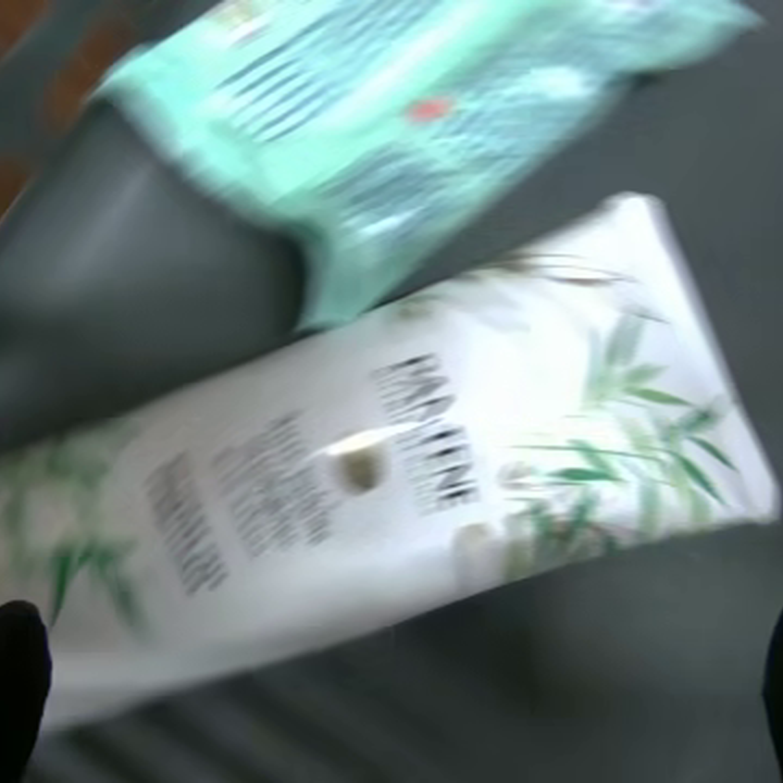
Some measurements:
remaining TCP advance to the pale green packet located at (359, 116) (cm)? 9.2
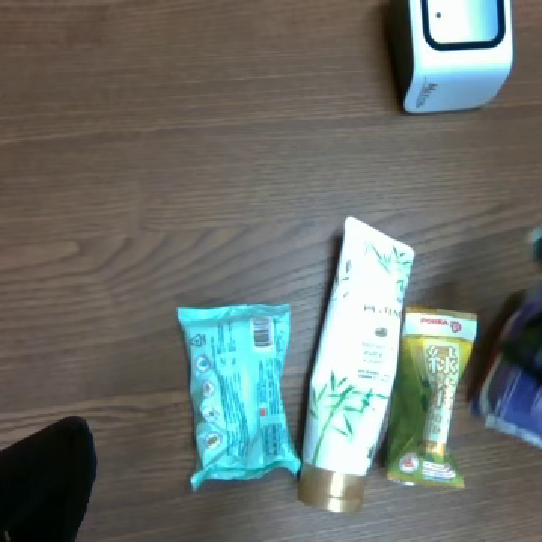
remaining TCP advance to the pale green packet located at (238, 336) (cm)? 23.6
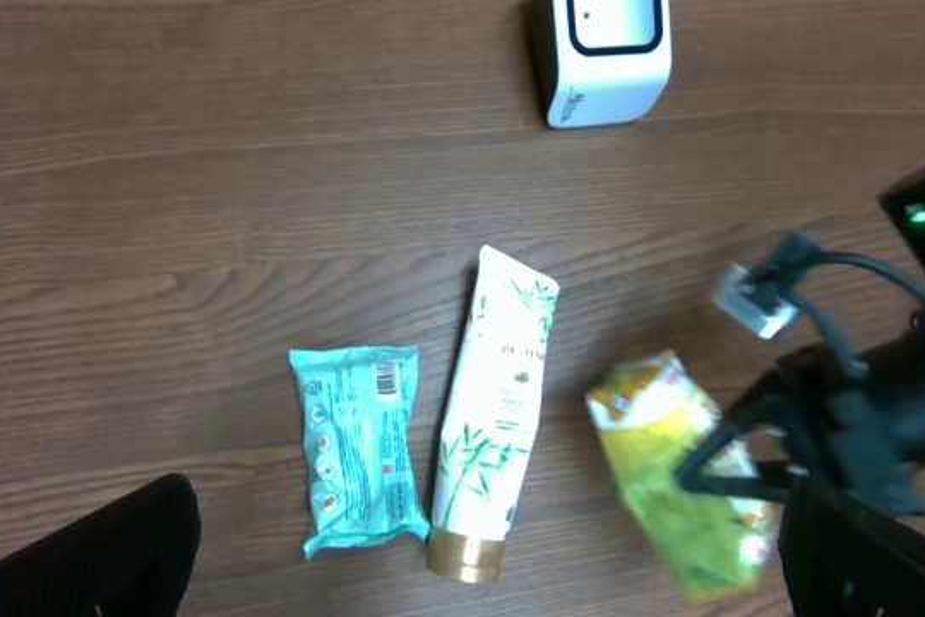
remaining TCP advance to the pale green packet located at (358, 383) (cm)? 23.6
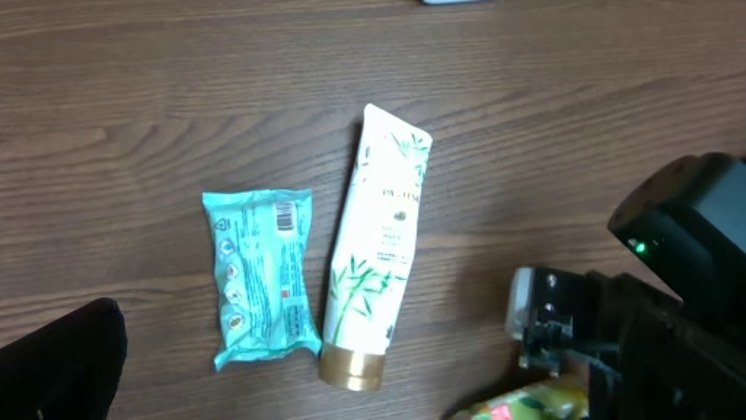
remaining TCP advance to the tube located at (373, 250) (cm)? 22.3
